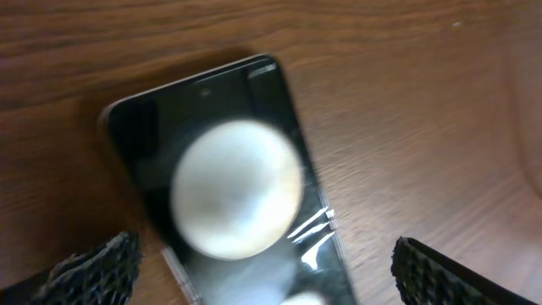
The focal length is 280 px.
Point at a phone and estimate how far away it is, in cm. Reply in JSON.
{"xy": [157, 119], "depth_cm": 9.0}
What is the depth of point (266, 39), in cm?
11.8
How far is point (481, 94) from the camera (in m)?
0.208
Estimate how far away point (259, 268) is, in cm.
11.7
